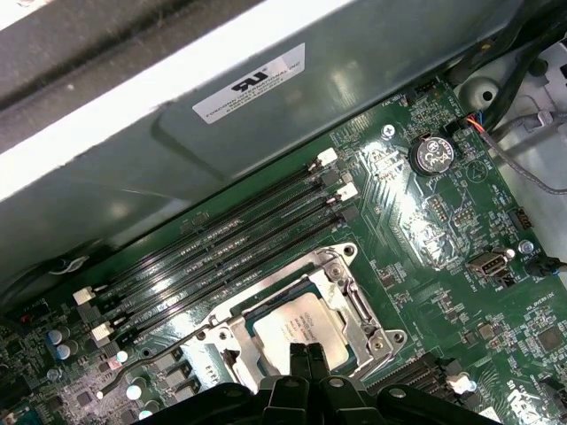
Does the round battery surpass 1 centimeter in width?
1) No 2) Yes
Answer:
2
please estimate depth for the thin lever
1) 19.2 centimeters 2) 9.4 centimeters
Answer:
1
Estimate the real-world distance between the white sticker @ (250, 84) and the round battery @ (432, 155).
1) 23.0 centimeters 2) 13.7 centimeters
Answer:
2
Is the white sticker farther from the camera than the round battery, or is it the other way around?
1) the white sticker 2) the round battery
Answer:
2
